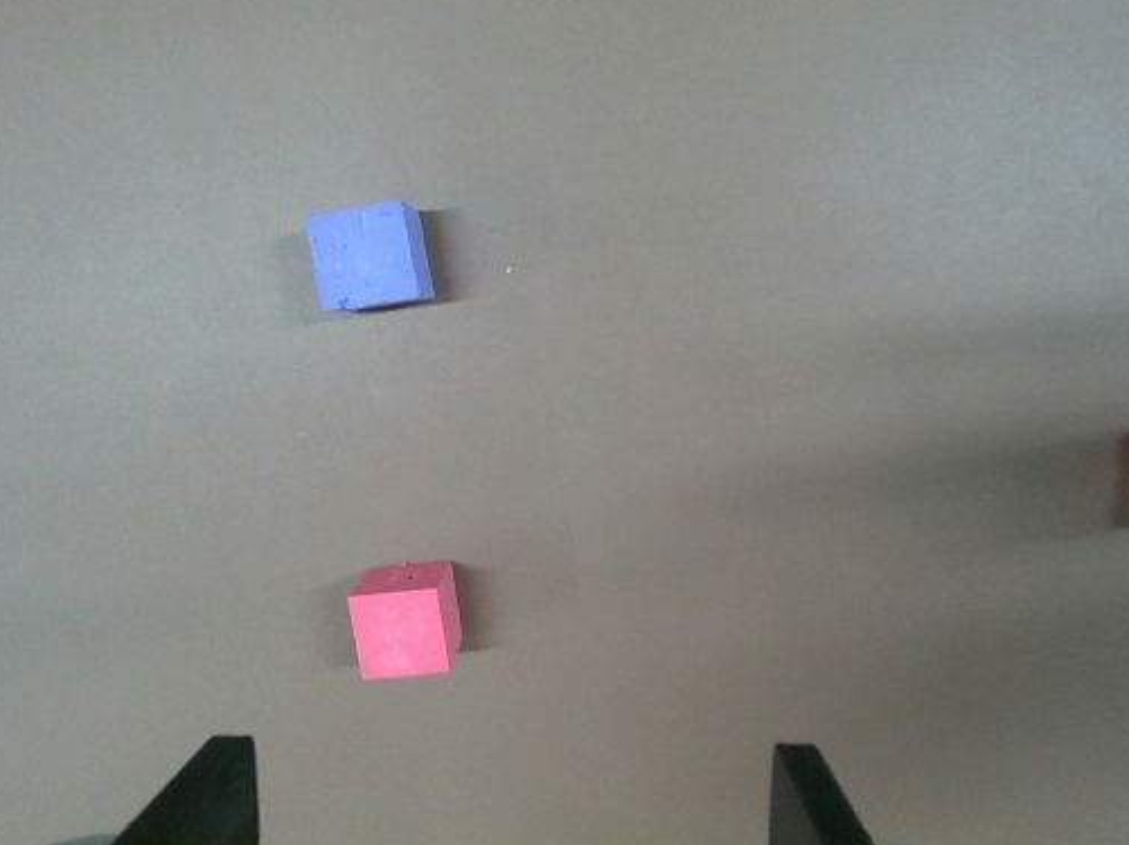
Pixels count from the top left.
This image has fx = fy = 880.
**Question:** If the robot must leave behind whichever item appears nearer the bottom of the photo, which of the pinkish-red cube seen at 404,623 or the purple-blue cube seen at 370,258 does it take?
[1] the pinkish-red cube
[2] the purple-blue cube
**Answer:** 2

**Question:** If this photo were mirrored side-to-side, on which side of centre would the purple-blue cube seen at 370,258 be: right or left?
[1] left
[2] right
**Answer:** 2

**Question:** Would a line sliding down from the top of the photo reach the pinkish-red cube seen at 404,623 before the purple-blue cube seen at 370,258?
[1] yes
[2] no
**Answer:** 2

